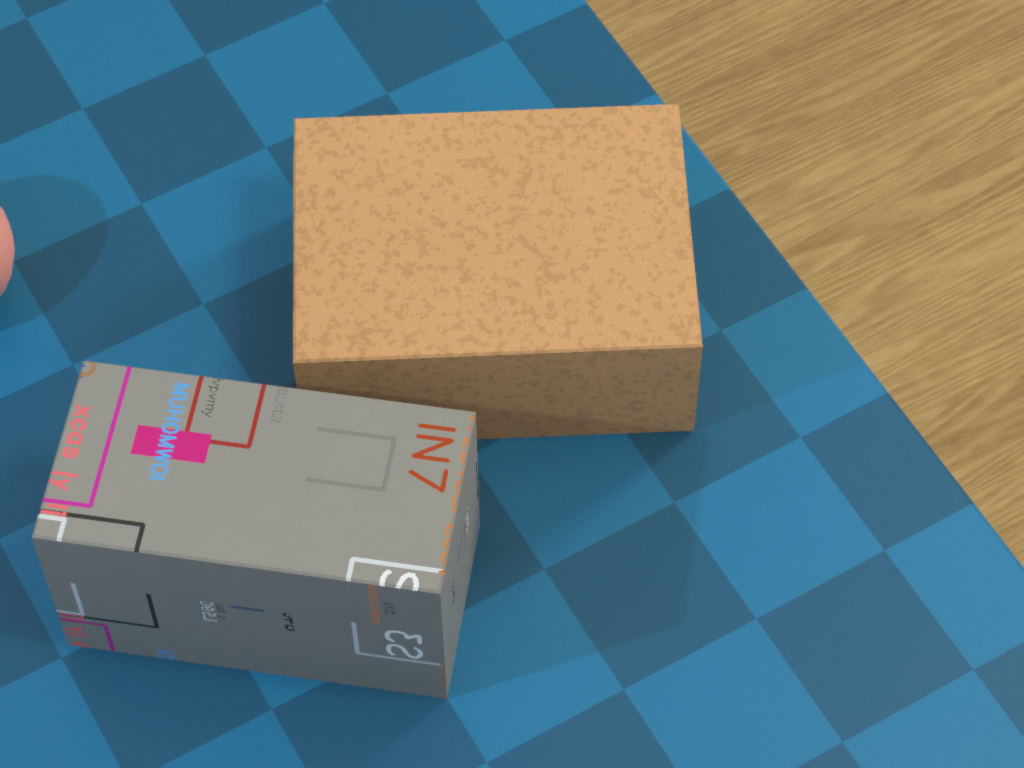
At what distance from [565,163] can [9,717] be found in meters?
0.260

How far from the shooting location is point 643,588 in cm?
85.0

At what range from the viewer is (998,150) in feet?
6.599

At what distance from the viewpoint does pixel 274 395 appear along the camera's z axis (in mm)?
804

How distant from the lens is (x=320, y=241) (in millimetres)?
860

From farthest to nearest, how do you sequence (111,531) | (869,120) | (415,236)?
(869,120) > (415,236) > (111,531)

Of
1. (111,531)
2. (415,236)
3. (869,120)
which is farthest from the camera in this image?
(869,120)

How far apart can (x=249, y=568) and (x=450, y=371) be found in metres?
0.109

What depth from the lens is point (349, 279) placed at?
0.851 m

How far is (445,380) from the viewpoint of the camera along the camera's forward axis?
0.848 metres

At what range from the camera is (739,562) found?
855mm

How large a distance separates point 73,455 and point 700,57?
1.333 m

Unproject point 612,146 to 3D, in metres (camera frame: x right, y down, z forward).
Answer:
(0.034, -0.081, 0.880)

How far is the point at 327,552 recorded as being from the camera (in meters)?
0.774

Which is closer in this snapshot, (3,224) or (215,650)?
(215,650)

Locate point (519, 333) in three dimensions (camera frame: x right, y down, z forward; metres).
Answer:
(0.002, -0.016, 0.840)

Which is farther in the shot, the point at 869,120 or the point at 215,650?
the point at 869,120

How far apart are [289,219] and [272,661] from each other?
0.597 ft

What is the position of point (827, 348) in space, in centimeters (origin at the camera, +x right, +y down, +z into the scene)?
(11.0, -1.2, 90.0)

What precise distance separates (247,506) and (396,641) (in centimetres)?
6.4

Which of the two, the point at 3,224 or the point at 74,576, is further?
the point at 3,224

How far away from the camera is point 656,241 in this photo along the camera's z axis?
859 millimetres

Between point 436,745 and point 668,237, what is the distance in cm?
18.5
